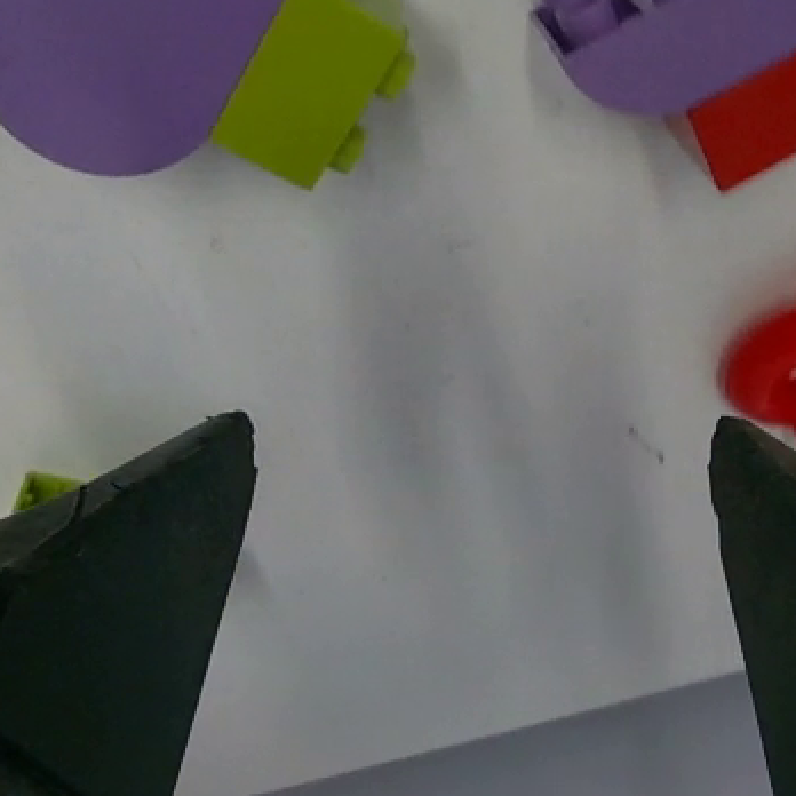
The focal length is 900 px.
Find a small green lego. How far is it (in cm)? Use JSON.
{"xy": [337, 46], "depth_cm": 14.2}
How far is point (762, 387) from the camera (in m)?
0.223
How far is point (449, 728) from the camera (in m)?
0.308
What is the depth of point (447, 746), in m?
0.316
